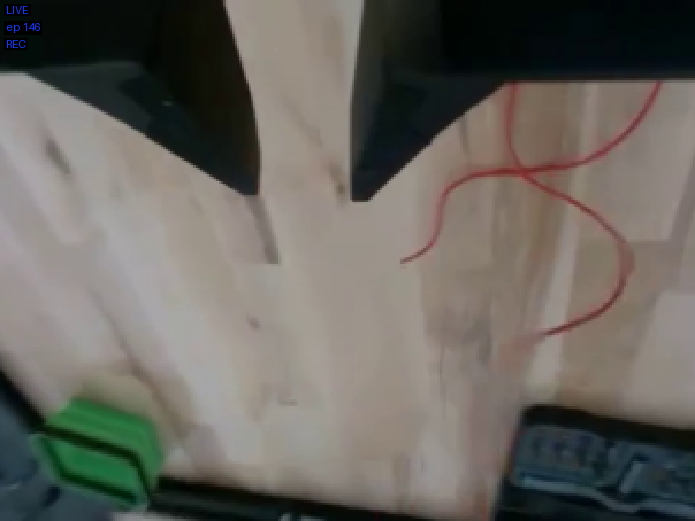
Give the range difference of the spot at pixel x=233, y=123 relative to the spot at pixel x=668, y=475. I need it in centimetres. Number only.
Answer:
-24.0
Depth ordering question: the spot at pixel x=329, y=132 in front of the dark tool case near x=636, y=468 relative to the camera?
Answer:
Yep.
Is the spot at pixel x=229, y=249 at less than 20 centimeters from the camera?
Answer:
Nope.
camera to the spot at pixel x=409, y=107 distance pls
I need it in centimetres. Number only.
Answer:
6.4
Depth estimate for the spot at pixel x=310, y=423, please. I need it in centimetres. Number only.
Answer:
42.0
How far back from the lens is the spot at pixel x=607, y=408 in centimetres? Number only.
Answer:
32.5
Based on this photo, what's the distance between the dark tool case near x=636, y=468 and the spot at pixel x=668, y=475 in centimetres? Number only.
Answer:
2.3
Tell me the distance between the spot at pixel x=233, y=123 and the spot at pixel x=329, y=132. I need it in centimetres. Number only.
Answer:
16.7
